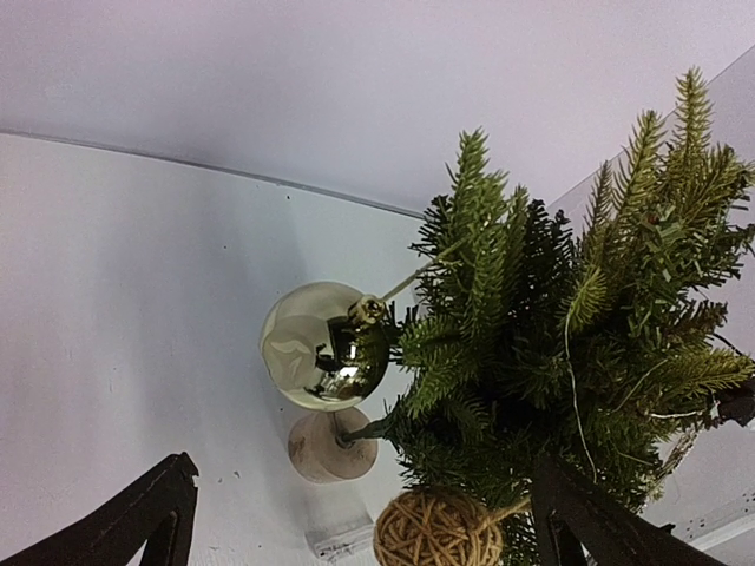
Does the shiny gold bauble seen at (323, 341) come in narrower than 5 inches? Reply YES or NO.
YES

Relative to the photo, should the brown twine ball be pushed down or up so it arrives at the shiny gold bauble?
up

